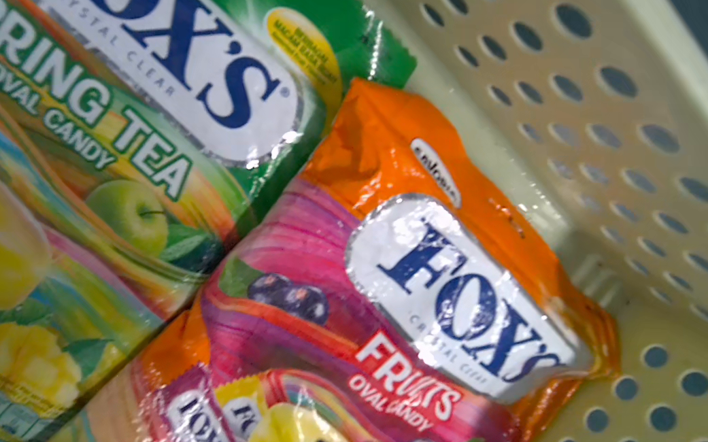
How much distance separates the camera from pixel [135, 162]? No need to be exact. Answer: Somewhere near 13 centimeters.
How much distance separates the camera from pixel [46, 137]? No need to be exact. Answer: Somewhere near 12 centimeters.
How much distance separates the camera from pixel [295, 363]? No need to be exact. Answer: Somewhere near 14 centimeters.
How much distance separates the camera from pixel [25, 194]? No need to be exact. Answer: Somewhere near 12 centimeters.
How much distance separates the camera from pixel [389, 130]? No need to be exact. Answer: Somewhere near 12 centimeters.
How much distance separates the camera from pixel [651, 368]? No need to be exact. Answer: Somewhere near 16 centimeters.
